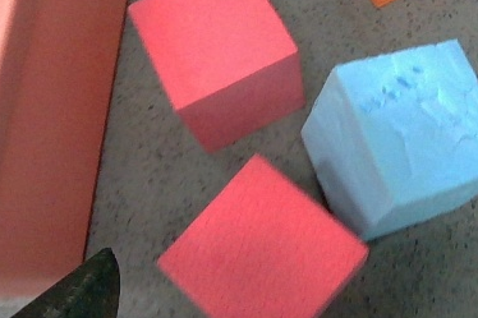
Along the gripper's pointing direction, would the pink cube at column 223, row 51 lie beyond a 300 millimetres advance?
No
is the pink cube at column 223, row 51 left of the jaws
Yes
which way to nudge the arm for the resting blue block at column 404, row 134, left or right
Right
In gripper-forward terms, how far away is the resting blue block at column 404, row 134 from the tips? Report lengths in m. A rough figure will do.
0.10 metres
